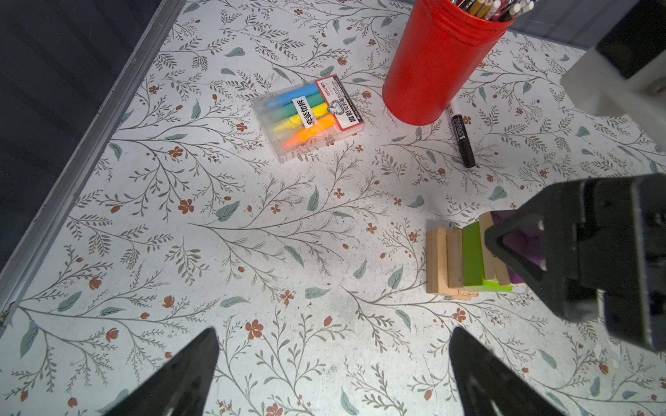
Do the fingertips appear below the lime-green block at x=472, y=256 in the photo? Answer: yes
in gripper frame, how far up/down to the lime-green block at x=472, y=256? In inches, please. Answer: down by 2.3
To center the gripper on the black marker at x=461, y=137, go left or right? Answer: right
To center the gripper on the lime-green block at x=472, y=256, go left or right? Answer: right
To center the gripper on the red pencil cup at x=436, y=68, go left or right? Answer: right
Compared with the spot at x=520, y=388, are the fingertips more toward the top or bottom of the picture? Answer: top
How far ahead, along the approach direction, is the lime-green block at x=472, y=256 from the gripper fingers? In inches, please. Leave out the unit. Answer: 5.1
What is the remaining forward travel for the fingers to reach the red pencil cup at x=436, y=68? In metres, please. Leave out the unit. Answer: 0.269
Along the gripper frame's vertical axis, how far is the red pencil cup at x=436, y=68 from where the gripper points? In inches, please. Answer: up by 4.0
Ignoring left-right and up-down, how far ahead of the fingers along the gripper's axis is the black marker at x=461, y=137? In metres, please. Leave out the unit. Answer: 0.307
